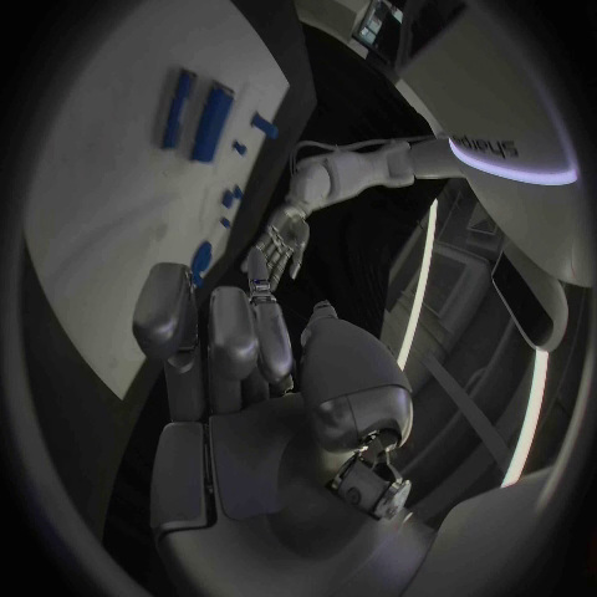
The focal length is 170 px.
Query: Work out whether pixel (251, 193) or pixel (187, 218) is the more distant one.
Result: pixel (251, 193)
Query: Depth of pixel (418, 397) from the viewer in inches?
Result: approx. 68.6 inches
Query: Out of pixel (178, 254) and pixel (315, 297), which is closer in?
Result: pixel (178, 254)
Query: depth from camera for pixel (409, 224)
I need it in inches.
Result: approx. 48.5 inches
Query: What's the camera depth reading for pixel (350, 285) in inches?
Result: approx. 46.4 inches
